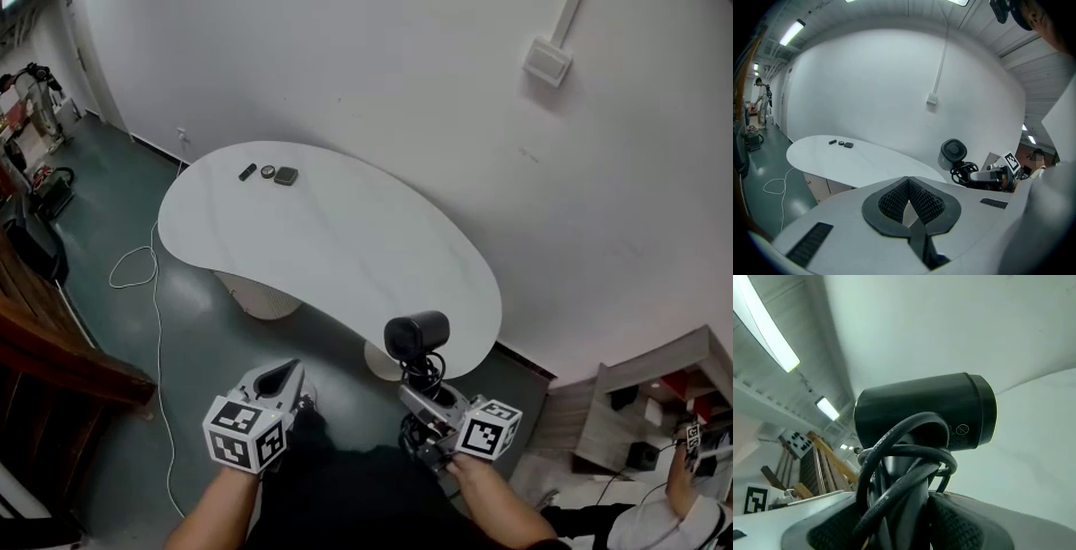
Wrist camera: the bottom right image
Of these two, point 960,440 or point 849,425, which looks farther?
point 849,425

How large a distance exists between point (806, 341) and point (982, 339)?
6.379 ft

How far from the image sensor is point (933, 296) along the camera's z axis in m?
0.544

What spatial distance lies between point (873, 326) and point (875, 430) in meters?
1.056

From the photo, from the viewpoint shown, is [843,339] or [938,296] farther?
[843,339]

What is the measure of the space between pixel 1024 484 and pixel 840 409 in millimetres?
4060

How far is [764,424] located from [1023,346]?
5.708 meters

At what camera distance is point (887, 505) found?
79 mm

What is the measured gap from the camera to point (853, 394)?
310.9 centimetres

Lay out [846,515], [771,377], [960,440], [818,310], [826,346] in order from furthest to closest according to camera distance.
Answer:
[826,346] > [771,377] > [818,310] > [960,440] > [846,515]

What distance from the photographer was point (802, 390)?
213.7cm

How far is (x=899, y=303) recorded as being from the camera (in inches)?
26.70

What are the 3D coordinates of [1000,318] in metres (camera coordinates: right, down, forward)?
(0.349, -0.348, 0.436)

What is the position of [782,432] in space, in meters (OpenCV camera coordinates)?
(-4.584, 0.671, 4.410)

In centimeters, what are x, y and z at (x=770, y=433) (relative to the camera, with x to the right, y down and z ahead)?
(-464.1, 64.0, 389.1)

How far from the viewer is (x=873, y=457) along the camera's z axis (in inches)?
3.62

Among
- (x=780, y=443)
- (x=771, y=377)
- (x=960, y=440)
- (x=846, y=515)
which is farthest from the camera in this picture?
(x=780, y=443)

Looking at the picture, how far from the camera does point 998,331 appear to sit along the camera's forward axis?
479 mm

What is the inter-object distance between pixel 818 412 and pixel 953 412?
3.560 m

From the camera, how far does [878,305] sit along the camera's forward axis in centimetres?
77.4

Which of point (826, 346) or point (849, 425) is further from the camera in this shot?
point (849, 425)

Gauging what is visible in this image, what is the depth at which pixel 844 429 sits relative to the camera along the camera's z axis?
4.498 metres

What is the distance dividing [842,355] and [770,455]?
12.818 ft
